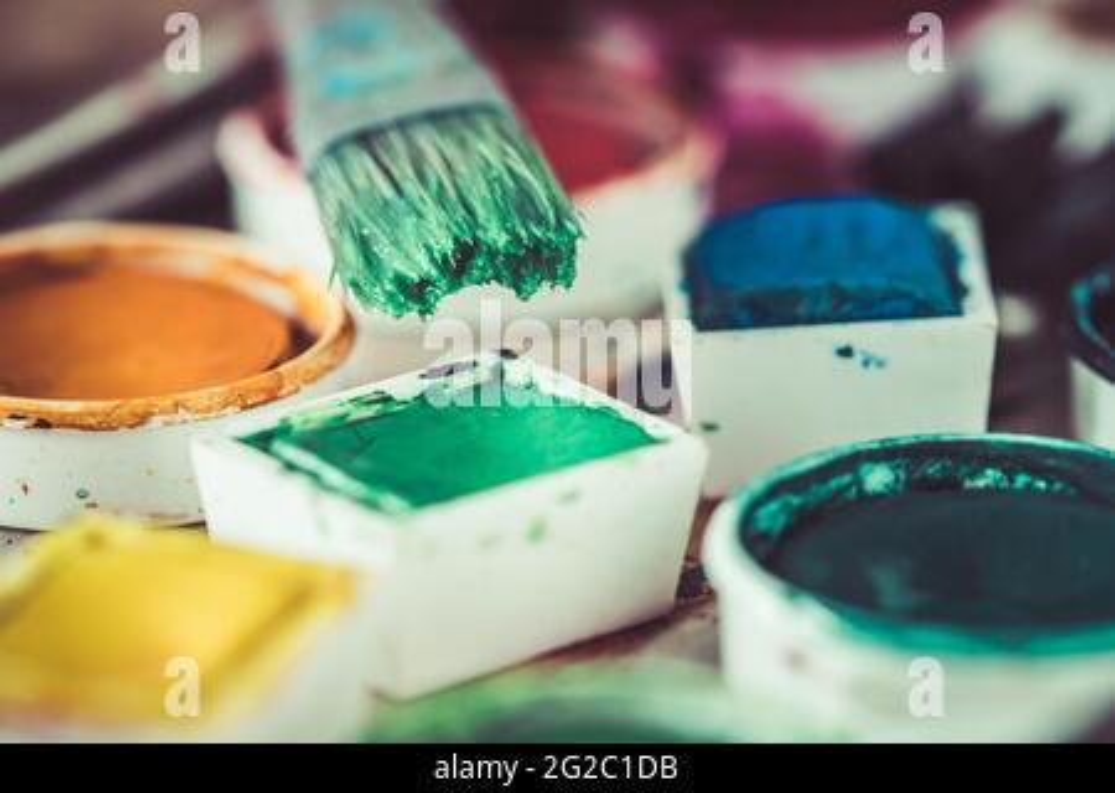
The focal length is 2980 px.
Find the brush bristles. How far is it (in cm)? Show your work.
Position in the image: (444, 211)
Opposite edges: (320, 206), (576, 216)
Apparent size = sqrt((576 - 320)^2 + (216 - 206)^2) = 256 px
Real size ≈ 1.7 cm
Distance = focal length * real size / apparent size = 2980 * 1.7 / 256 = 19.8 cm
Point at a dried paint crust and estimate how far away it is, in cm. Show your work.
Position in the image: (821, 266)
Opposite edges: (687, 271), (955, 261)
Apparent size = sqrt((955 - 687)^2 + (271 - 261)^2) = 268 px
Real size ≈ 1.9 cm
Distance = focal length * real size / apparent size = 2980 * 1.9 / 268 = 21.1 cm
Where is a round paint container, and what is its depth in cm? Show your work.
Position in the image: (590, 162)
Opposite edges: (239, 221), (709, 177)
Apparent size = sqrt((709 - 239)^2 + (221 - 177)^2) = 472 px
Real size ≈ 3.7 cm
Distance = focal length * real size / apparent size = 2980 * 3.7 / 472 = 23.4 cm
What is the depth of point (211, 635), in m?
0.17
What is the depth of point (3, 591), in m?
0.17
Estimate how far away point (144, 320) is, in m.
0.21
